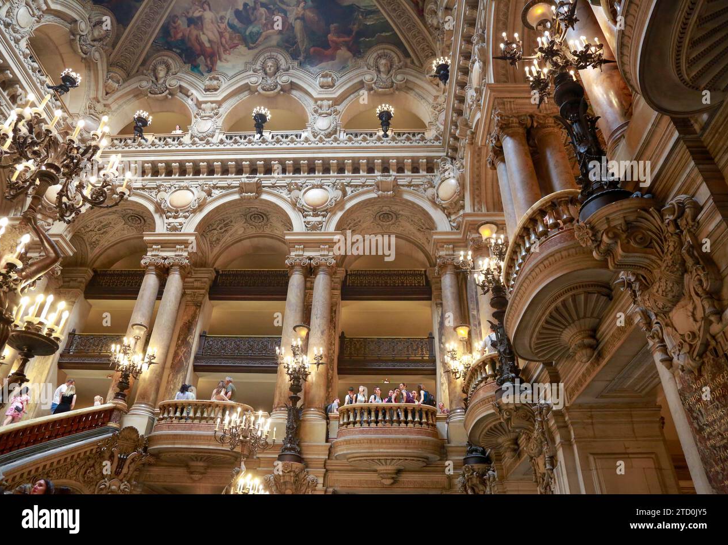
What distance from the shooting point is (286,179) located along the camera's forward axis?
15.1m

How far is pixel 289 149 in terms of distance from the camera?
15.5 meters

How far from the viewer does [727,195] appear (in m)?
3.30

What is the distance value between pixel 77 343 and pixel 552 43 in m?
15.2

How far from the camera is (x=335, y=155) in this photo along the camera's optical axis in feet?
50.2

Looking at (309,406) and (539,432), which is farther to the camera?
(309,406)

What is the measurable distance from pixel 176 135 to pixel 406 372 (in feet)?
36.3

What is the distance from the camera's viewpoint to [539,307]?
512 centimetres

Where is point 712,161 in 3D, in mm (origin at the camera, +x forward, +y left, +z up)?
(3469, -2537, 812)

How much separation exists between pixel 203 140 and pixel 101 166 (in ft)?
10.5

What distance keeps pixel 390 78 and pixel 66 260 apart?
1289cm

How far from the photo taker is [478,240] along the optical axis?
11.8 metres

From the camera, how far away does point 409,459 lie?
391 inches

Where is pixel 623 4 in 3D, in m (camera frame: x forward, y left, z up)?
(3.25, -1.76, 1.82)

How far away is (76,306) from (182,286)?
3937 millimetres

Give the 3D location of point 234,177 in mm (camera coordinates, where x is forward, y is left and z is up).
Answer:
(15198, 4108, 3027)

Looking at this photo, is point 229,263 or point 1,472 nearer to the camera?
point 1,472

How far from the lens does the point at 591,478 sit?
5877 millimetres

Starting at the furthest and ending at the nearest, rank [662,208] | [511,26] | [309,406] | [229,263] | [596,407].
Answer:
[229,263], [309,406], [511,26], [596,407], [662,208]

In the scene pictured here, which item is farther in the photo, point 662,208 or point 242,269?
point 242,269

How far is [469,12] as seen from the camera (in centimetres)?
1030

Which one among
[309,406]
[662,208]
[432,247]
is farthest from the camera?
[432,247]

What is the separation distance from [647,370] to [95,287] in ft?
53.1
